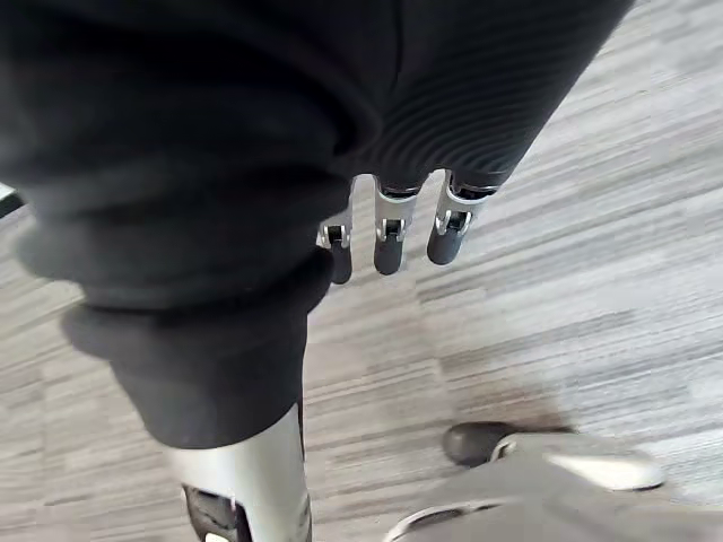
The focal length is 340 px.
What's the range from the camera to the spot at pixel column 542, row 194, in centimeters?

52.1 centimeters

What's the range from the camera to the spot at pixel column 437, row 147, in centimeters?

8.4 centimeters

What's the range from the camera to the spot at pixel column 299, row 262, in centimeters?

6.3 centimeters

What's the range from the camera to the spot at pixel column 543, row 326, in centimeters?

49.5 centimeters

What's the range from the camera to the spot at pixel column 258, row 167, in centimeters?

4.7 centimeters

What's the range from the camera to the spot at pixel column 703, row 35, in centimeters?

49.5 centimeters

